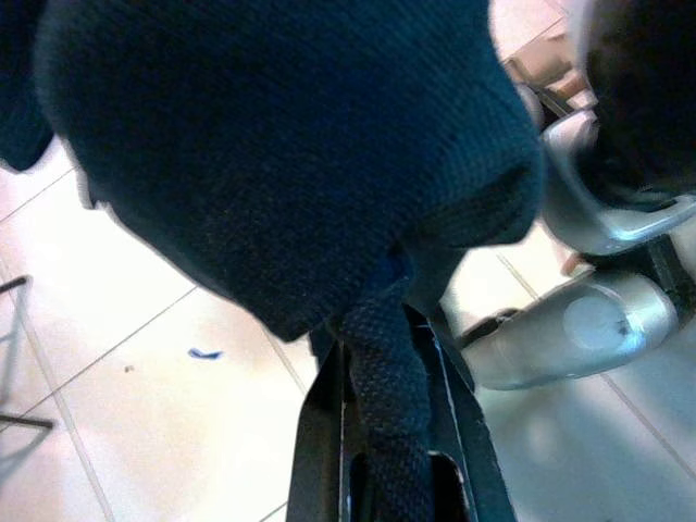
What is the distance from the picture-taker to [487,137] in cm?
6.7

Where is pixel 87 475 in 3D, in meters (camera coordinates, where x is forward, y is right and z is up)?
(0.907, -0.540, -0.443)

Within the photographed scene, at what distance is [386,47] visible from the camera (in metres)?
0.060

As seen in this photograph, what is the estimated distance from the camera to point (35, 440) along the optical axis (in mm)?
935

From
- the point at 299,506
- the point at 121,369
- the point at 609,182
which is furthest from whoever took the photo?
the point at 121,369

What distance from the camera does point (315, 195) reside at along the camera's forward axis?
6.4cm

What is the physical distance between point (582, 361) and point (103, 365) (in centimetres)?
94.4

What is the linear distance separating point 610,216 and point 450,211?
250 mm

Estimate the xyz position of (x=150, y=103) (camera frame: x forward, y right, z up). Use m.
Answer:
(0.065, -0.029, 0.023)

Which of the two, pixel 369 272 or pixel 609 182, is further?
pixel 609 182

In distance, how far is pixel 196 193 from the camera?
0.217 ft

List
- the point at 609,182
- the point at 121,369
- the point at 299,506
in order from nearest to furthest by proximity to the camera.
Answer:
1. the point at 299,506
2. the point at 609,182
3. the point at 121,369

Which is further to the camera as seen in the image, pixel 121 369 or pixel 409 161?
pixel 121 369

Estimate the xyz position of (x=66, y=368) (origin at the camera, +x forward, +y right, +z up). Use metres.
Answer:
(0.965, -0.620, -0.234)

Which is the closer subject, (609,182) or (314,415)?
(314,415)

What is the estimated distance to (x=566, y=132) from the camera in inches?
10.93

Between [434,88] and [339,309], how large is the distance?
3.5 cm

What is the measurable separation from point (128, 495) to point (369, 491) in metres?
1.037

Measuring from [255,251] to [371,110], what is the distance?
0.088 ft

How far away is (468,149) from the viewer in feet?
0.215

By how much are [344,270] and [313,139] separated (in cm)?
1.9

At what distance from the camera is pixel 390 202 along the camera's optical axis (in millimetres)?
65

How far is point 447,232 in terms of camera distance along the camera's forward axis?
80mm
